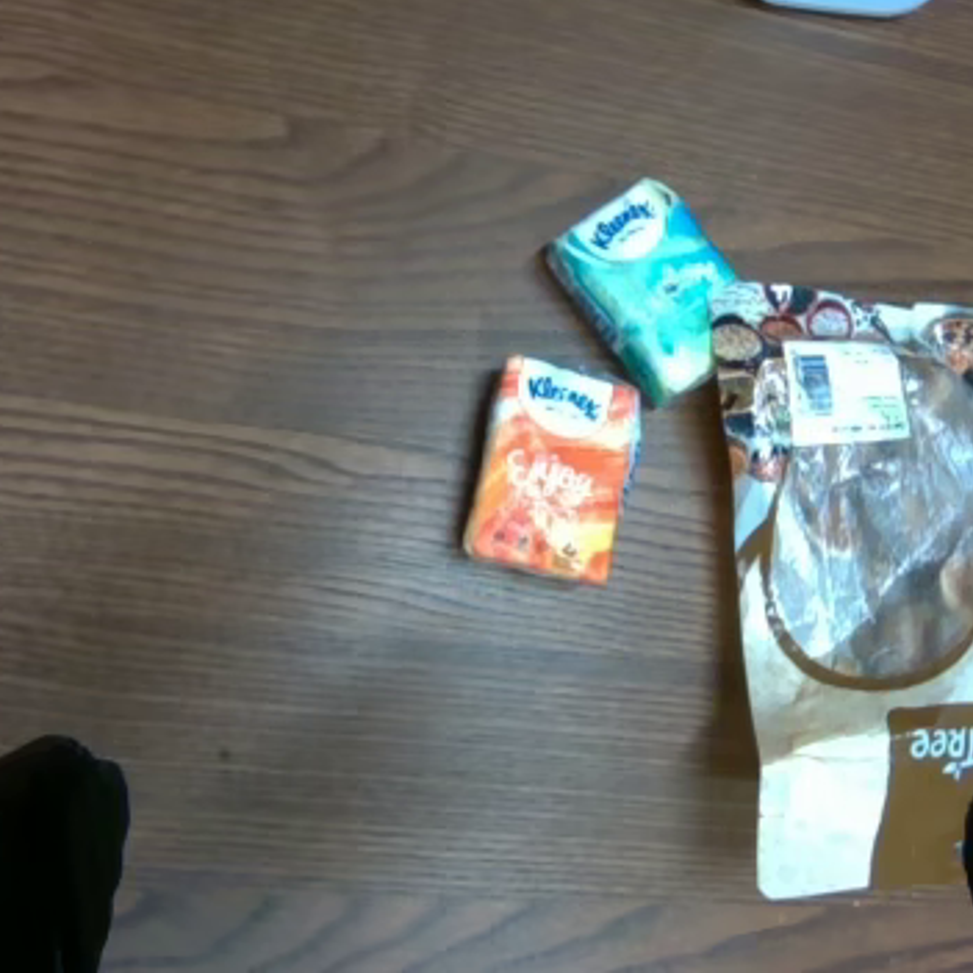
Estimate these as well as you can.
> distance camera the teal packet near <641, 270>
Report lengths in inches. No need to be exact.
Somewhere near 13 inches.
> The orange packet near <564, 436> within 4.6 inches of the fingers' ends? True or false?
False.
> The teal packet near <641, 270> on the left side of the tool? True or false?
False.
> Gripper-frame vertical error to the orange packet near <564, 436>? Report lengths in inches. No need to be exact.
Move 2 inches down.
